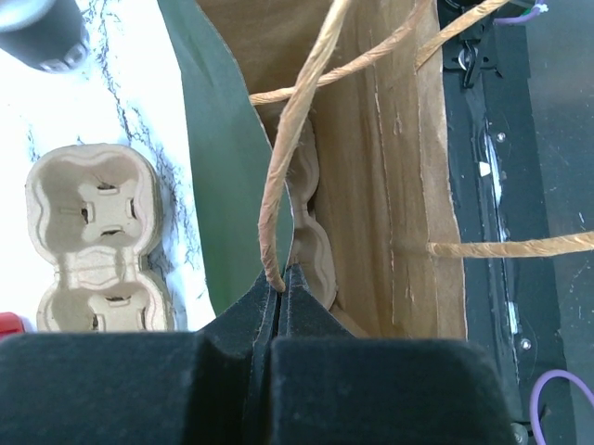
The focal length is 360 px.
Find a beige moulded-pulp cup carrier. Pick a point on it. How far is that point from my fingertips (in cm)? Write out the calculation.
Where the fingertips would meet: at (283, 272), depth ≈ 14.9 cm
Beige moulded-pulp cup carrier: at (94, 201), depth ≈ 34.8 cm
Ahead = object depth − fingertip depth = 34.8 − 14.9 = 19.9 cm
Right of the fingertips ≈ -19.2 cm
Down from the fingertips ≈ -4.3 cm
Straight-line distance = √(ahead² + right² + down²) = √(19.9² + (-19.2)² + (-4.3)²) = 28.0 cm
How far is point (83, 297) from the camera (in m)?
0.33
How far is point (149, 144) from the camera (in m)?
0.38
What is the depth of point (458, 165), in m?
0.42
